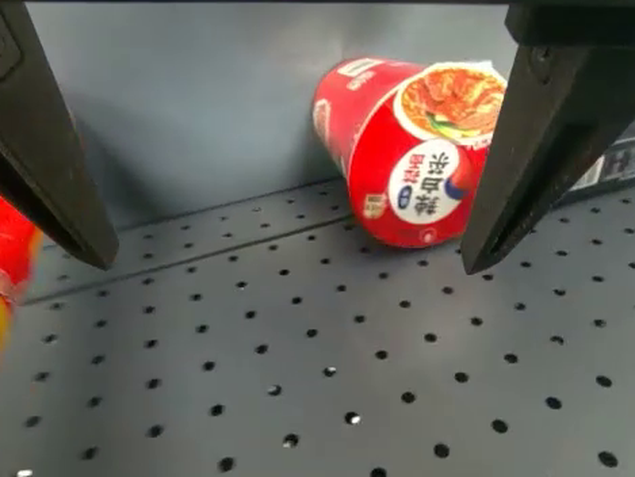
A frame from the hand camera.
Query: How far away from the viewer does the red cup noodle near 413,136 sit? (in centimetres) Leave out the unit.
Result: 21.4
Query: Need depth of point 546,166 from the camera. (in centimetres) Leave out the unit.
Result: 8.8
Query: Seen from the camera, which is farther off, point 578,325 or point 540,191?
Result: point 578,325
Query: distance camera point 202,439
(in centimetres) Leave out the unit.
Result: 17.5
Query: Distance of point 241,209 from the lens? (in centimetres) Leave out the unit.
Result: 30.9
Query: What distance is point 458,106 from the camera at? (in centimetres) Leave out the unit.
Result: 21.2
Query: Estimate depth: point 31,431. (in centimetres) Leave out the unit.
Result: 18.4
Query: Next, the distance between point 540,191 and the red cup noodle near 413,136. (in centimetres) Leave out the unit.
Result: 12.8
